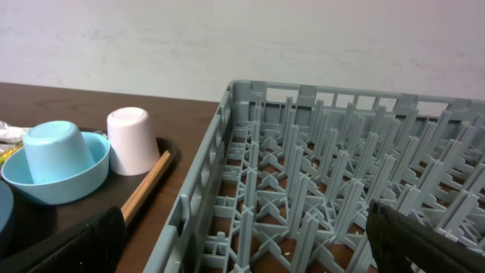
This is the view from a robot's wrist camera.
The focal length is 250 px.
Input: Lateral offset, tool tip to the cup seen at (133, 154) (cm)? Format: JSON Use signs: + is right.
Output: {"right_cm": -15.2}
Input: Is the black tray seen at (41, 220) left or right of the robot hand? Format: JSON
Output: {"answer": "left"}
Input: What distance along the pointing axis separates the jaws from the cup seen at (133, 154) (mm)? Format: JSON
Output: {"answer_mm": 232}
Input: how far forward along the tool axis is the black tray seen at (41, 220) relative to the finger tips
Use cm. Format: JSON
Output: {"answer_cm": 14.6}
